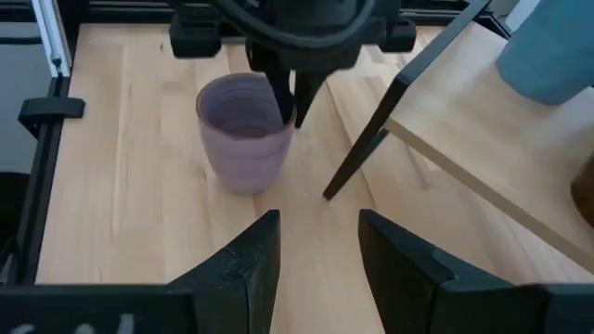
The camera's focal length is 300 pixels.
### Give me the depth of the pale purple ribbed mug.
275mm, roughly.

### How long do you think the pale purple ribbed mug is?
I'd say 120mm.

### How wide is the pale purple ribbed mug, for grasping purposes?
Roughly 79mm.

